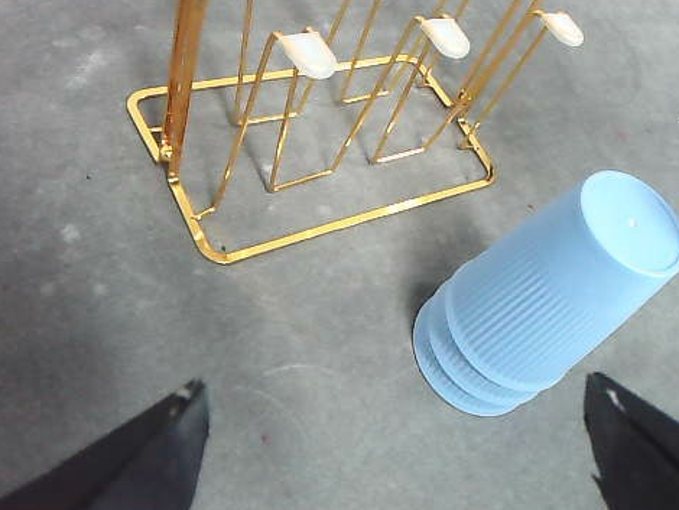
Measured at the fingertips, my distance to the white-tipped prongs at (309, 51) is 7.4 inches.
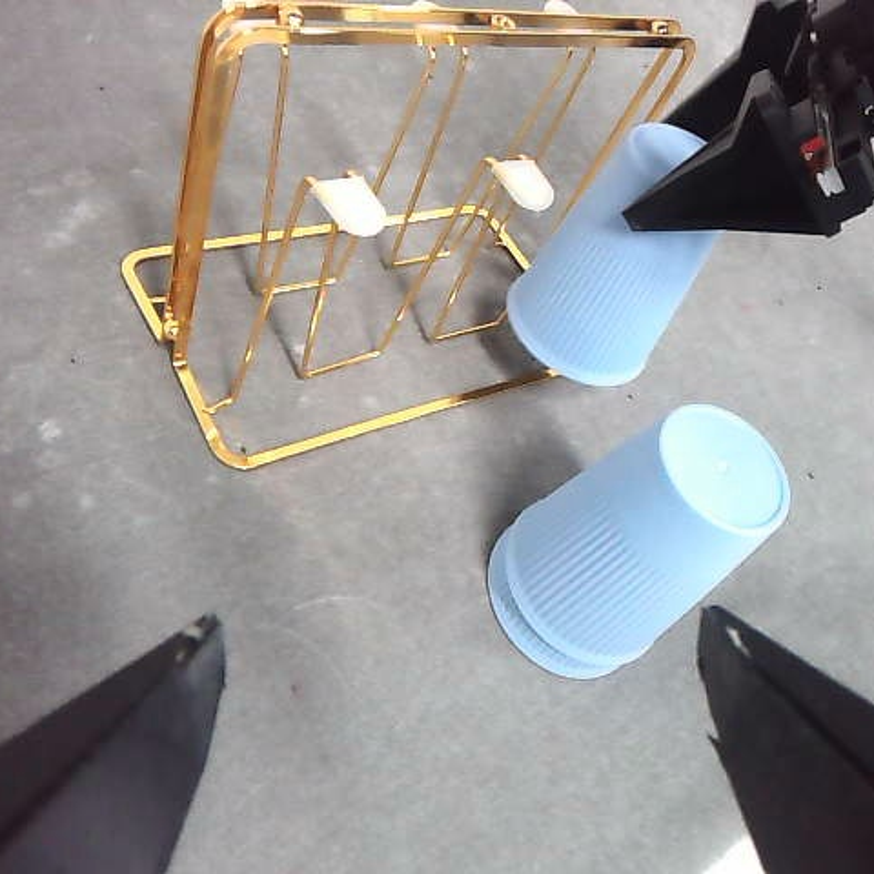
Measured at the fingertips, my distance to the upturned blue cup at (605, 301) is 11.2 inches.
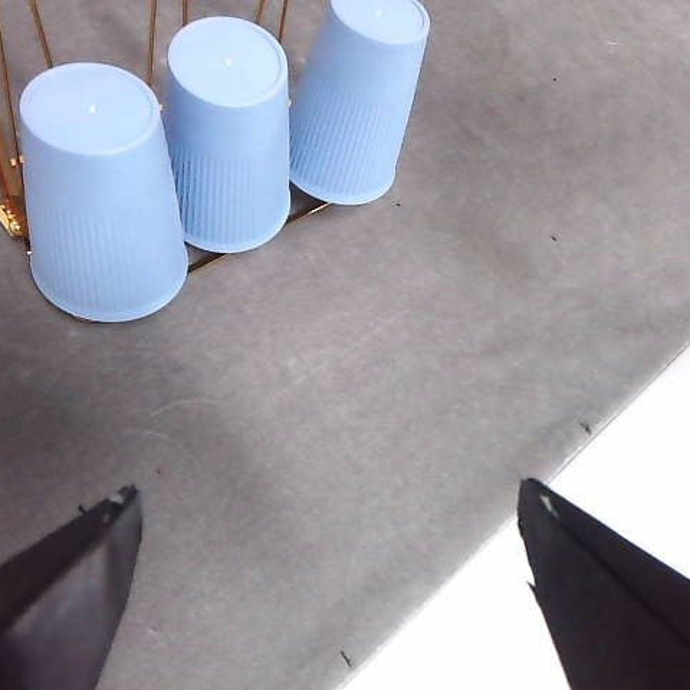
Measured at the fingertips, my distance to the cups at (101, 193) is 8.2 inches.
